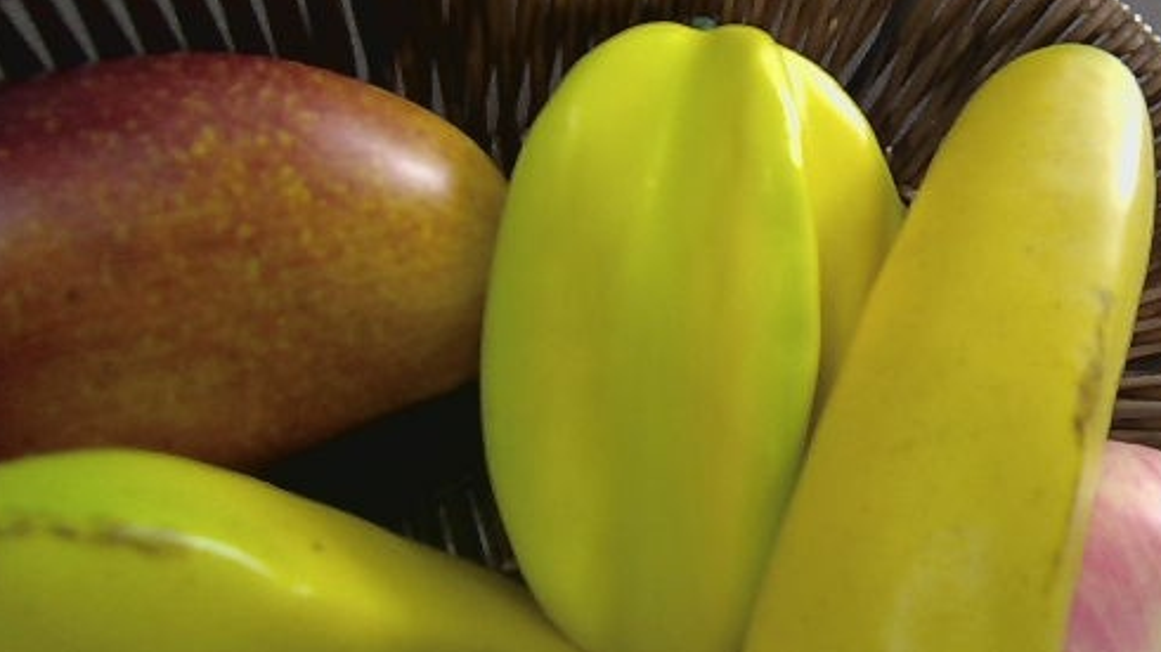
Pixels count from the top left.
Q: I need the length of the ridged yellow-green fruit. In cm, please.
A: 8.1cm.
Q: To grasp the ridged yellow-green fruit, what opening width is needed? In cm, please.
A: 4.6cm.
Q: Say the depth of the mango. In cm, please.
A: 13.4cm.
